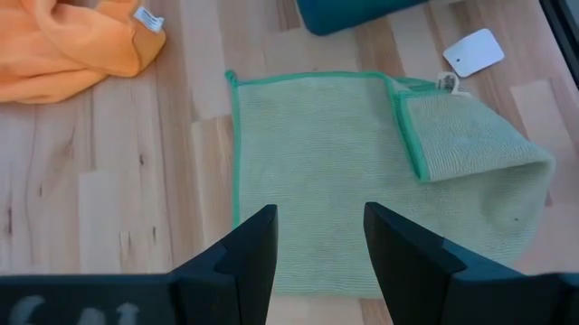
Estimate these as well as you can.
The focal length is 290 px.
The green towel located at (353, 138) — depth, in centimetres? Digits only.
27.8
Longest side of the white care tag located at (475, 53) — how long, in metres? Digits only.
0.049
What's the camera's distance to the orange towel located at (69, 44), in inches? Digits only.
12.2
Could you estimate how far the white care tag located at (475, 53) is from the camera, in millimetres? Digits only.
279
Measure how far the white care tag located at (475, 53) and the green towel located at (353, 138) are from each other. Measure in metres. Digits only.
0.144
